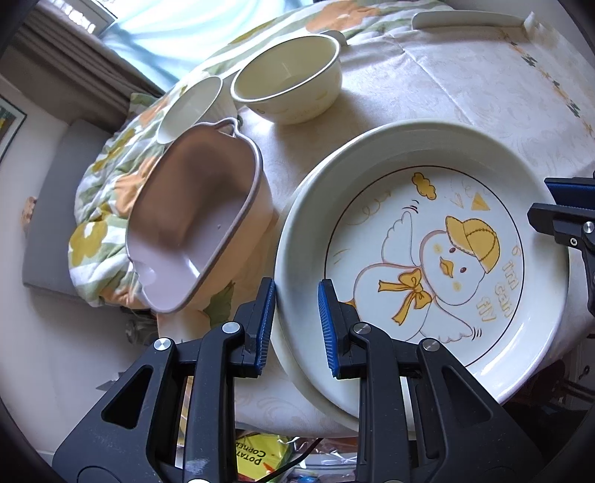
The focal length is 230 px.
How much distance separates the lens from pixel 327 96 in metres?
0.17

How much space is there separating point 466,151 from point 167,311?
0.703 feet

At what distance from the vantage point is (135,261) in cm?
16.5

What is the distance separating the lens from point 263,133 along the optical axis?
222 millimetres

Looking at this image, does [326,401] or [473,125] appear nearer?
[326,401]

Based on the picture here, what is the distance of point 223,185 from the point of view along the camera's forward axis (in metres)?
0.22

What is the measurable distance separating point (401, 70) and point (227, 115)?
0.20 meters

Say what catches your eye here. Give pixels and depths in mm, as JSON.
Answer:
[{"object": "duck plate", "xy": [439, 255], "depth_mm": 110}, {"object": "plain plate", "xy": [297, 375], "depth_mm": 90}, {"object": "pink dish", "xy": [197, 230], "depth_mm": 216}]

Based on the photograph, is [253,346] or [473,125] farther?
[473,125]

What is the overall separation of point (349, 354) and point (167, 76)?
63.80 inches

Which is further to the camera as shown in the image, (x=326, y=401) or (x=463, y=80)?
(x=463, y=80)

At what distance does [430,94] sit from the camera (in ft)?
0.52

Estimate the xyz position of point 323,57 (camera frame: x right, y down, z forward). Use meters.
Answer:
(0.025, -0.167, 0.176)

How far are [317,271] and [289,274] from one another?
0.067 ft

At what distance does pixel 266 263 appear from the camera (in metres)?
0.17

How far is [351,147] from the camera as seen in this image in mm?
124

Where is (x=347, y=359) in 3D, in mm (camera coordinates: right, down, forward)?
(16, 43, 64)

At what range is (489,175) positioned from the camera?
0.10 m
